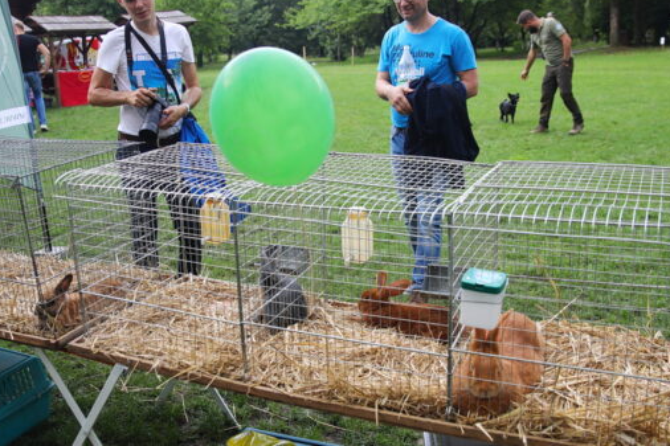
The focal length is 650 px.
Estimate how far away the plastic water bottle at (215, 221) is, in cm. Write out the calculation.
Opposite edges: (213, 192), (217, 244)
Physical span ≈ 22.7 cm
Span in the image = √((217 − 213)² + (244 − 192)²) = 52 px
Depth = focal length × physical span ÷ span in the image = 650 × 22.7 ÷ 52 = 283.8 cm
